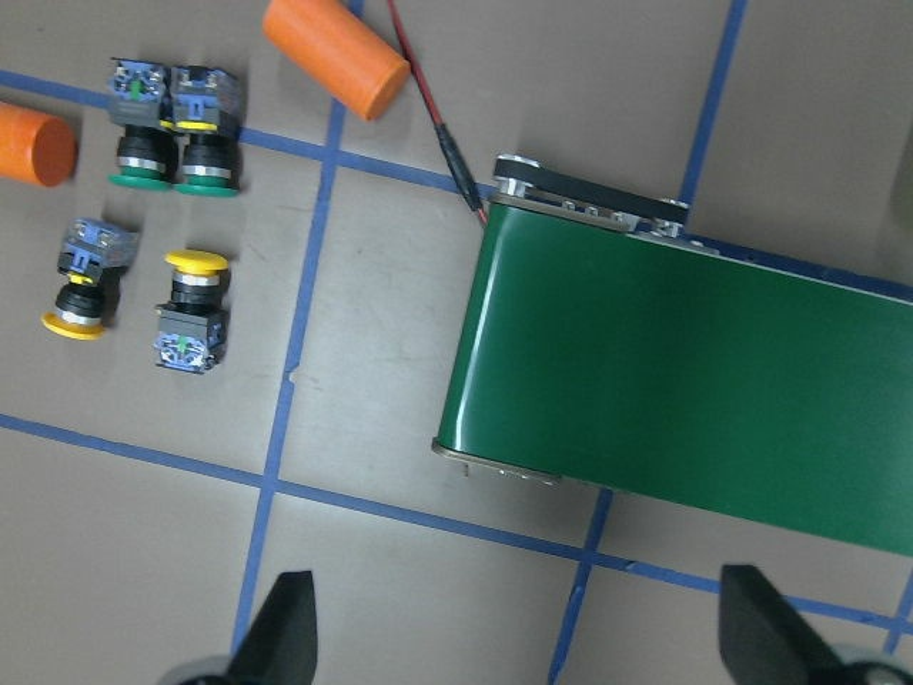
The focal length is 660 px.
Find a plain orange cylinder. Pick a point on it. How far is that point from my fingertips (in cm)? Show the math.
Where the fingertips would meet: pixel (511, 582), depth ≈ 16.0 cm
Plain orange cylinder: pixel (36, 139), depth ≈ 41.2 cm
Forward = object depth − fingertip depth = 41.2 − 16.0 = 25.2 cm
Right of the fingertips ≈ -27.7 cm
Down from the fingertips ≈ -18.6 cm
Distance = √(forward² + right² + down²) = √(25.2² + (-27.7)² + (-18.6)²) = 41.8 cm
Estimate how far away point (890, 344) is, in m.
0.387
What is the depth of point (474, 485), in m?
0.482
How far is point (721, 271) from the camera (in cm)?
38.1
